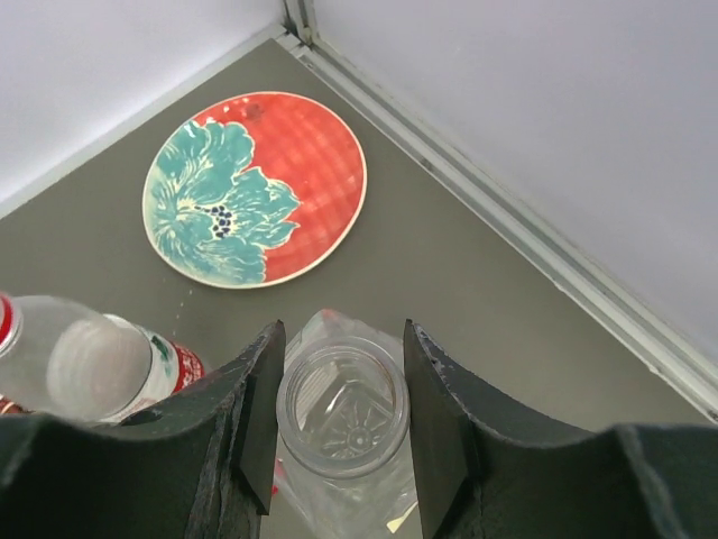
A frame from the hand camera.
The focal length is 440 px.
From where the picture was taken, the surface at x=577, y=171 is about 0.359m away.
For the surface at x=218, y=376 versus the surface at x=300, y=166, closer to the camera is the surface at x=218, y=376.
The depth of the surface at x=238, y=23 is 0.525m.
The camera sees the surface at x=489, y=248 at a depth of 0.403m.
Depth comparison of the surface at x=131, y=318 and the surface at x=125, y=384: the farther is the surface at x=131, y=318.
